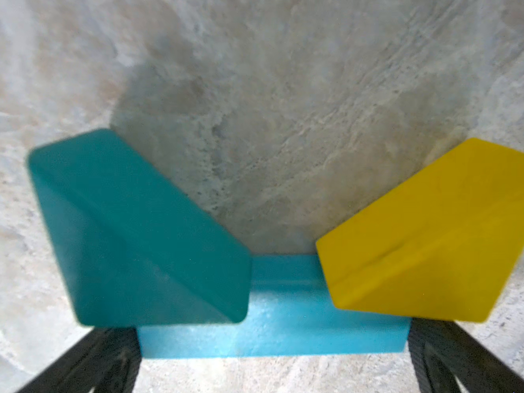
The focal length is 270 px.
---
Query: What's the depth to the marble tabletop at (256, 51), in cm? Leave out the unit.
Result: 7.1
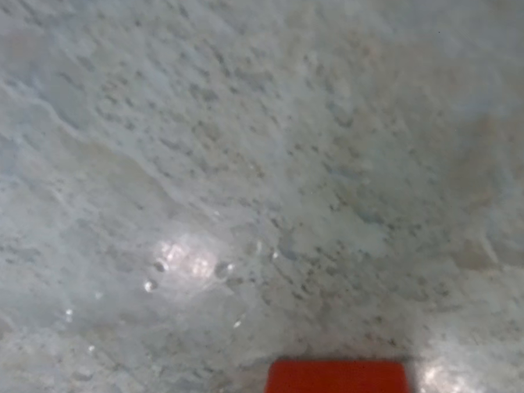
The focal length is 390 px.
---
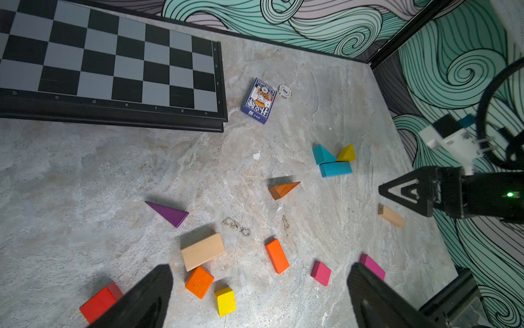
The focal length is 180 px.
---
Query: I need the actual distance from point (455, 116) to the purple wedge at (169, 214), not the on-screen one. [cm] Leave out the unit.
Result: 80.6
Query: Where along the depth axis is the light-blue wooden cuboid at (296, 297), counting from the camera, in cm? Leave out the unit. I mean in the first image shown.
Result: 8.4
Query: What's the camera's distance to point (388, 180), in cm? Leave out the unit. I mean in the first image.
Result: 8.6
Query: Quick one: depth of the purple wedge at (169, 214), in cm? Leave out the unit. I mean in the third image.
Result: 26.7
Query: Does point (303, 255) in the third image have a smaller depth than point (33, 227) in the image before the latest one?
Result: no
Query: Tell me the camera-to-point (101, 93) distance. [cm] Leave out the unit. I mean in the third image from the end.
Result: 7.4
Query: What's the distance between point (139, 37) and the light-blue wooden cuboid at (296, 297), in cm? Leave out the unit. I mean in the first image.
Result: 8.2
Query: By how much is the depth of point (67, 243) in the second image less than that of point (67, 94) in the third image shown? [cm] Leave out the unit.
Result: 16.7
